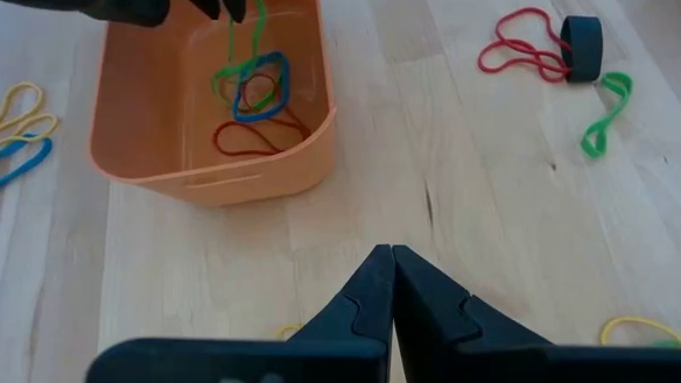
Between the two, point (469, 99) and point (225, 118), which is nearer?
point (469, 99)

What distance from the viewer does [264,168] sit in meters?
0.21

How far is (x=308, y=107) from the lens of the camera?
0.29 metres

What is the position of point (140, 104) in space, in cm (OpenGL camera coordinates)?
(-13.8, 6.1, -26.2)

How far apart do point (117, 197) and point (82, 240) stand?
0.04 meters

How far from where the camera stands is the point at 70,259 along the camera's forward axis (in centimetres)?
27.9

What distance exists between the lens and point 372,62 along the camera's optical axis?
305 millimetres

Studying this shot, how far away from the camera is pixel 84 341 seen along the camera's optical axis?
0.25 metres

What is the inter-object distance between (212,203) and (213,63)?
0.14 meters

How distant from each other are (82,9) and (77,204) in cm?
18.5

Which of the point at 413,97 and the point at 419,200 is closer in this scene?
the point at 419,200

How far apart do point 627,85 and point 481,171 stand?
12.3cm

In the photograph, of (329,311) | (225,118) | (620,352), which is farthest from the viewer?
(225,118)

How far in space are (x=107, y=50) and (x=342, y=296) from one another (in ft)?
0.82

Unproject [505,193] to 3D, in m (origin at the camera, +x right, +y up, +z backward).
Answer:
(0.110, -0.002, -0.249)

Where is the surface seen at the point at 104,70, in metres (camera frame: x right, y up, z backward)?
(-0.147, 0.076, -0.236)

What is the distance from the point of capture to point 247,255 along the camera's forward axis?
0.26 m

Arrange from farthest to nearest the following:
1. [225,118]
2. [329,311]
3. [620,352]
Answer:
[225,118]
[329,311]
[620,352]

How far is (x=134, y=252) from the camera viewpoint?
0.896 ft

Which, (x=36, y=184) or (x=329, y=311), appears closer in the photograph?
(x=329, y=311)

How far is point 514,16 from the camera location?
0.989 feet

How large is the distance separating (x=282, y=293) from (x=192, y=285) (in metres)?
0.06

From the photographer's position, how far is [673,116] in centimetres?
25.2
